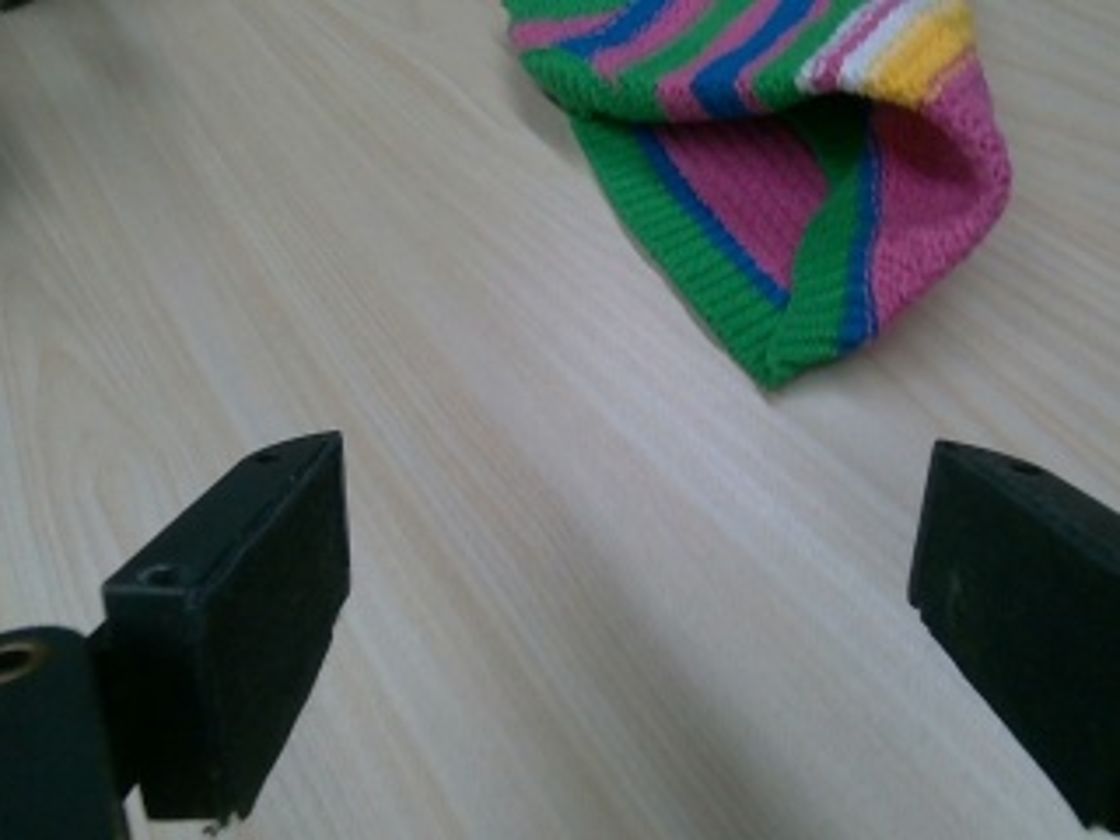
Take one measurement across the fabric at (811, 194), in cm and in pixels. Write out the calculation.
True span ~ 10.7 cm
Opposite edges: (607, 194), (1006, 194)
Span in the image = 1006 - 607 = 399 px
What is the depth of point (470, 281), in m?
0.22
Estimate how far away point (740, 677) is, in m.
0.16
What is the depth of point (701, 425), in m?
0.19
